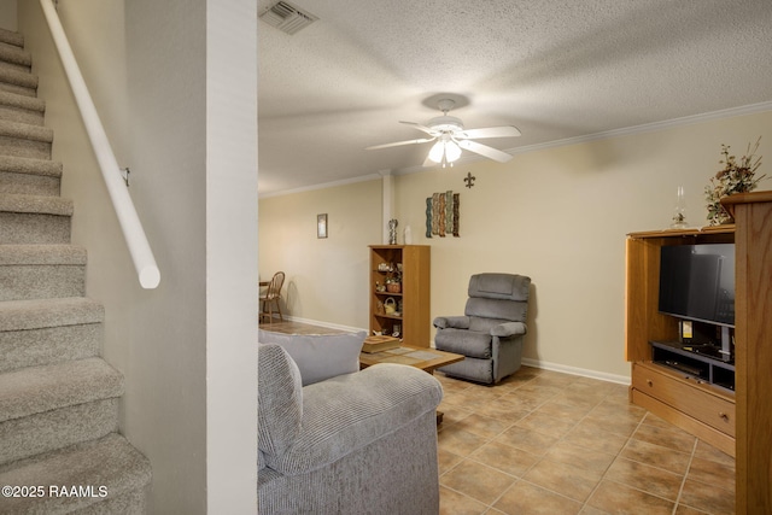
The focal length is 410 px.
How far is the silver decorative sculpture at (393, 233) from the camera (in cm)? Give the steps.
Edges: (393, 218), (393, 244)
Physical span ≈ 36.4 cm
Span in pixels = 244 - 218 = 26 px
Distance from the camera = focal length * physical span / span in pixels = 410 * 36.4 / 26 = 574.0 cm
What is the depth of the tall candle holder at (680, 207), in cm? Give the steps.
Edges: (682, 186), (675, 228)
Physical span ≈ 34.5 cm
Span in pixels = sqrt((682 - 675)^2 + (228 - 186)^2) = 43 px
Distance from the camera = focal length * physical span / span in pixels = 410 * 34.5 / 43 = 329.0 cm
